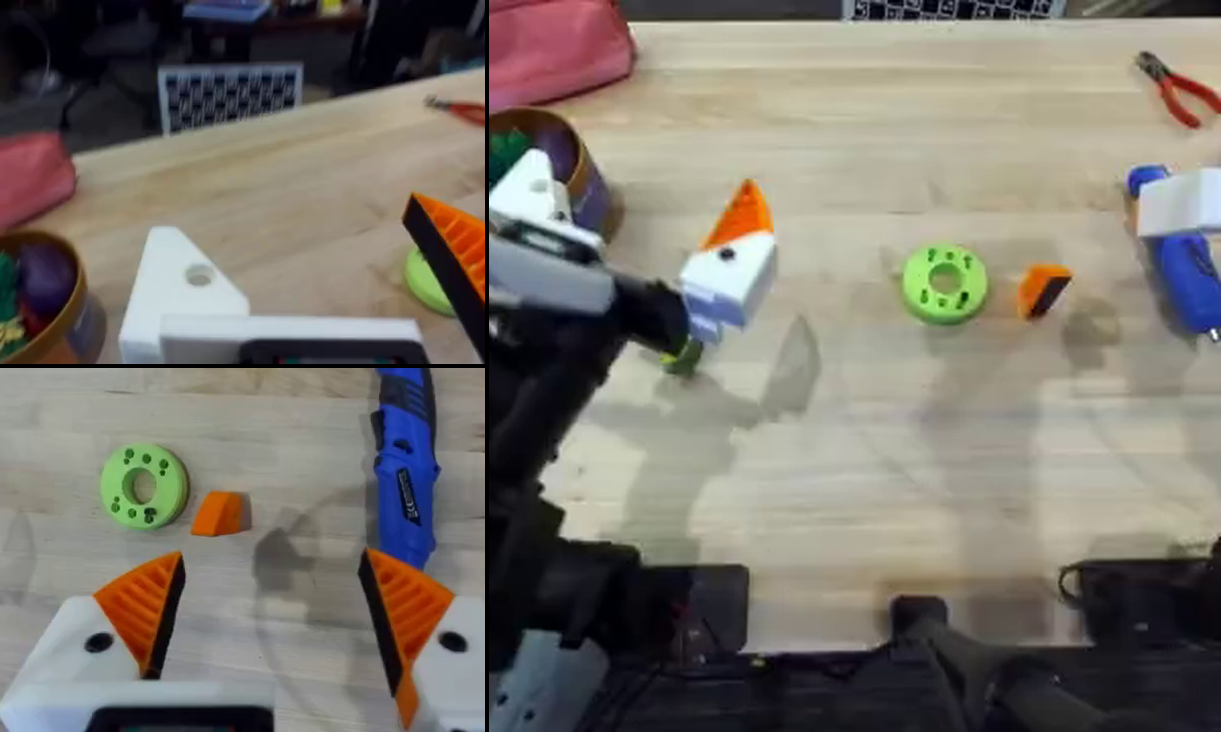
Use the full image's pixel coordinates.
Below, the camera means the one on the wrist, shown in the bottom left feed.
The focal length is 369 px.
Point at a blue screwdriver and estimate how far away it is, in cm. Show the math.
Pixel: (405, 464)
Edges: (375, 470), (438, 466)
Size in pixels = sqrt((438 - 375)^2 + (470 - 466)^2) = 63 px
Physical size: about 5.3 cm
Distance from the camera = focal length * physical size / size in pixels = 369 * 5.3 / 63 = 31.0 cm
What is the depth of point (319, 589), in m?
0.369
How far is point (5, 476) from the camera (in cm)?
41.7
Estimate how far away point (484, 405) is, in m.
0.334
